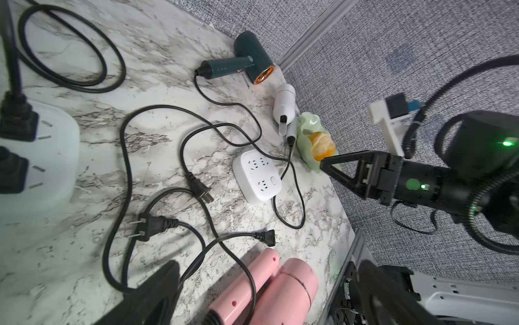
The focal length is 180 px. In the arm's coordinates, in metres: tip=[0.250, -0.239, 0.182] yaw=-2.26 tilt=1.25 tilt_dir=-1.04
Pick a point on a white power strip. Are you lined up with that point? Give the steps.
White power strip: pixel (256, 174)
Where the gripper would land if lowered straight down: (150, 288)
Error right in the picture ≈ 0.116 m
Error up in the picture ≈ 0.173 m
Picture right, in the arm's axes = (cos(yaw), sin(yaw)) = (cos(-2.26), sin(-2.26)) = (-0.636, -0.772)
Picture up, in the arm's axes = (-sin(yaw), cos(yaw)) = (0.772, -0.636)
Move = error right * picture right + error up * picture up = 0.116 * (-0.636, -0.772) + 0.173 * (0.772, -0.636) = (0.060, -0.200) m
New position = tip + move = (0.250, -0.239) + (0.060, -0.200) = (0.310, -0.439) m
Length of the move = sqrt(0.060^2 + (-0.200)^2) = 0.209 m
Lined up (within 0.02 m)? 0.209 >= 0.02, so no
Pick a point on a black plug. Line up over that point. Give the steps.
Black plug: pixel (200, 190)
Where the gripper would land if lowered straight down: (150, 288)
Error right in the picture ≈ 0.023 m
Error up in the picture ≈ 0.111 m
Picture right, in the arm's axes = (cos(yaw), sin(yaw)) = (cos(-2.26), sin(-2.26)) = (-0.636, -0.772)
Picture up, in the arm's axes = (-sin(yaw), cos(yaw)) = (0.772, -0.636)
Move = error right * picture right + error up * picture up = 0.023 * (-0.636, -0.772) + 0.111 * (0.772, -0.636) = (0.071, -0.088) m
New position = tip + move = (0.250, -0.239) + (0.071, -0.088) = (0.321, -0.327) m
Length of the move = sqrt(0.071^2 + (-0.088)^2) = 0.113 m
Lined up already (within 0.02 m)? 0.113 >= 0.02, so no
